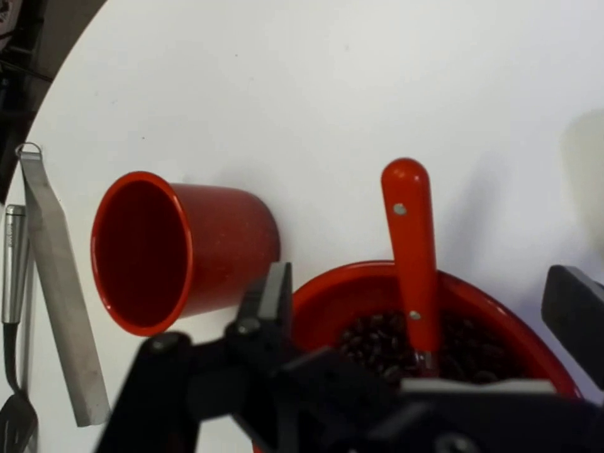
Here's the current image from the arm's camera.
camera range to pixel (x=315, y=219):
0.290 m
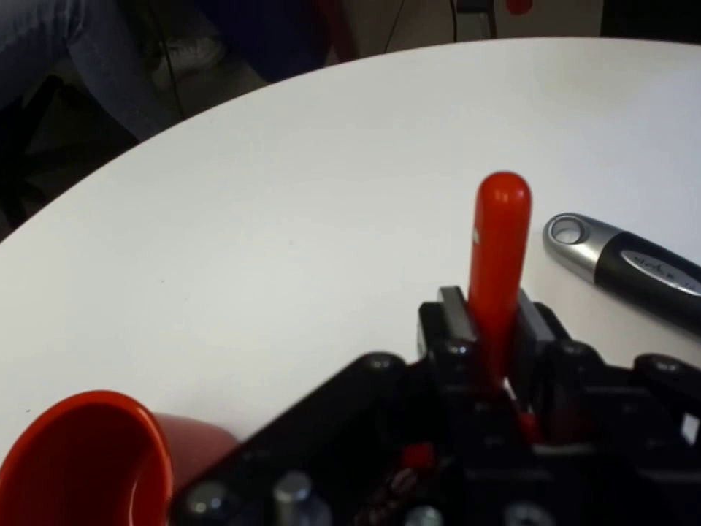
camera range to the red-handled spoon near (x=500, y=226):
0.136 m
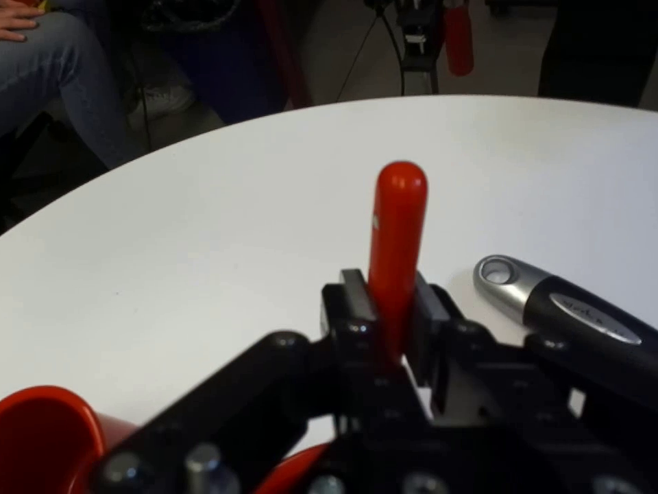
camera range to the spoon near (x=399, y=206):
0.138 m
